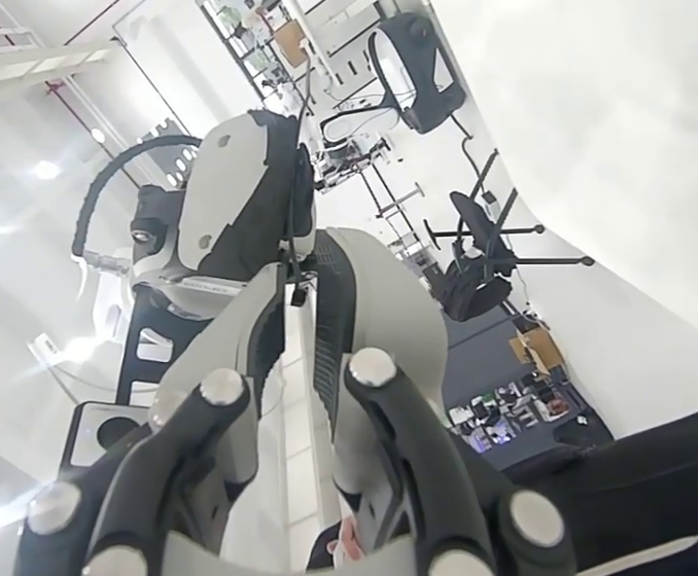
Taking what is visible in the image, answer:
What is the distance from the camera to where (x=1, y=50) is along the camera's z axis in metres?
5.265

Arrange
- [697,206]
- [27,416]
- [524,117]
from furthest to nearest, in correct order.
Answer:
1. [27,416]
2. [524,117]
3. [697,206]

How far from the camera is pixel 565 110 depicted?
308 mm

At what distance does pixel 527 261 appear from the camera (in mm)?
2447

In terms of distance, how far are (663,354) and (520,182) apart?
91.32 inches

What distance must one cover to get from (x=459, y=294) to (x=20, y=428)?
190.05 inches

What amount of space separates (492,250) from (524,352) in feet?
9.181

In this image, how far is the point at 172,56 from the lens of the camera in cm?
574.6

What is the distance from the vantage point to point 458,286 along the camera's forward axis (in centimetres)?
268.6

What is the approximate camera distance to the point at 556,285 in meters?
3.328

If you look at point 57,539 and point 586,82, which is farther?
point 586,82

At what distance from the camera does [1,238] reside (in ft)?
15.648

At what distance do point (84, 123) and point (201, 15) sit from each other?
2.623 meters

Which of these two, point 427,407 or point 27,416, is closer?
point 427,407

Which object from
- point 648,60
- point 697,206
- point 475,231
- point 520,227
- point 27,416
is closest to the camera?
point 648,60

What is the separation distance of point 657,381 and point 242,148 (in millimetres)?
3006

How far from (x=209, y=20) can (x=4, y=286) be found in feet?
13.189

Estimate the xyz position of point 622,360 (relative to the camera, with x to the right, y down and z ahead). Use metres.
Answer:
(1.608, 0.418, 3.018)

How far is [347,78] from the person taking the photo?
11.266ft

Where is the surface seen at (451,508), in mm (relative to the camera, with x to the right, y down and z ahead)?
(14, 31, 70)

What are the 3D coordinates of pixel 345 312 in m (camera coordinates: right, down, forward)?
(-0.002, 0.005, 0.105)

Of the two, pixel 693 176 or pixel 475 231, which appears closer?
pixel 693 176

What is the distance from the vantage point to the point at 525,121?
37.3 centimetres
